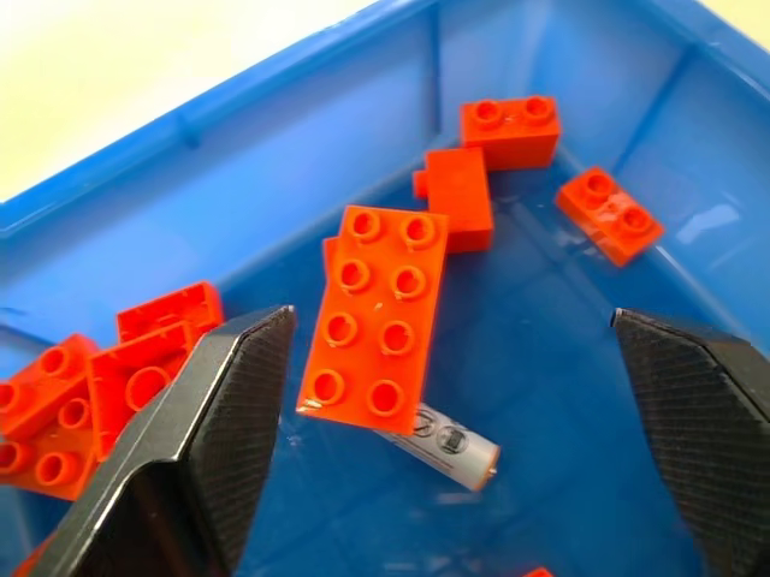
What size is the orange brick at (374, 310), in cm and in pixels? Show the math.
Real size: about 6.2 cm
Edges: (356, 424), (391, 209)
Apparent size = sqrt((391 - 356)^2 + (424 - 209)^2) = 218 px
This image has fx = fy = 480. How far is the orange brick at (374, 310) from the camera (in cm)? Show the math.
Distance from the camera = focal length * real size / apparent size = 480 * 6.2 / 218 = 13.7 cm
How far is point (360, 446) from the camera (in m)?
0.137
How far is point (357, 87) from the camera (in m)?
0.138
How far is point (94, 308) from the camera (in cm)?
14.0
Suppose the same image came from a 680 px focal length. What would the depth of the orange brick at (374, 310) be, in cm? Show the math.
Distance from the camera = focal length * real size / apparent size = 680 * 6.2 / 218 = 19.3 cm
